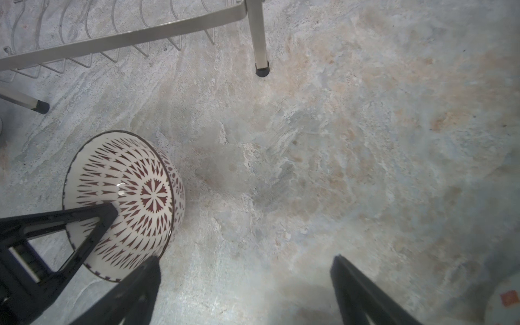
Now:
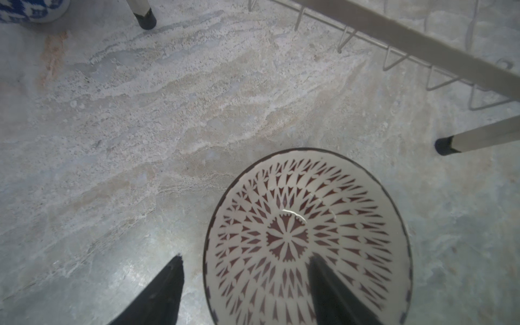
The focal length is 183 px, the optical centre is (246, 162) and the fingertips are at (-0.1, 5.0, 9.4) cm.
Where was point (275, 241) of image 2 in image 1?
[147, 201]
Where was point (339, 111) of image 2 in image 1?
[177, 91]
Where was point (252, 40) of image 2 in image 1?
[106, 79]
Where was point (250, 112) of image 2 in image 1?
[119, 127]
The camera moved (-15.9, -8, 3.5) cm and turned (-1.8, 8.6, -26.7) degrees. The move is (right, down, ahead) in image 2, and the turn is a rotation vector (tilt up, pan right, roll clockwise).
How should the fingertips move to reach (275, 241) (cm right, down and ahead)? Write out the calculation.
Match in image 1: (147, 201)
Lens distortion: small
Corrected for the turn = (147, 201) rotated by (1.8, -8.6, 26.7) degrees = (102, 139)
Parallax in x = 102 - 275 = -173 px
Pixels from centre = 102 - 246 = -144 px
Depth = (focal length · move right - pixels from centre · move ahead) / parallax = (183 · (-15.9) - (-144) · 3.5) / (-173) = (-2909.7 - (-504)) / (-173) = -2405.7 / (-173) = 13.9 cm
Right of the camera ≈ 2.2 cm
Down from the camera ≈ 5.6 cm
From the fingertips = (right, down, depth) - fingertips = (2.2, 5.6, 13.9) - (-0.1, 5.0, 9.4) = (2.3, 0.6, 4.5) cm
Would the fingertips close on that exact spot? no
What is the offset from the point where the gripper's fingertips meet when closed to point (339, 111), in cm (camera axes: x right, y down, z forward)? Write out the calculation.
Match in image 1: (177, 91)
Lens distortion: small
Corrected for the turn = (177, 91) rotated by (1.8, -8.6, 26.7) degrees = (188, 48)
Parallax in x = 188 - 339 = -151 px
Pixels from centre = 188 - 246 = -58 px
Depth = (focal length · move right - pixels from centre · move ahead) / parallax = (183 · (-15.9) - (-58) · 3.5) / (-151) = (-2909.7 - (-203)) / (-151) = -2706.7 / (-151) = 17.9 cm
Right of the camera ≈ 9.2 cm
Down from the camera ≈ -4.7 cm
From the fingertips = (right, down, depth) - fingertips = (9.2, -4.7, 17.9) - (-0.1, 5.0, 9.4) = (9.3, -9.7, 8.5) cm
Would the fingertips close on that exact spot? no
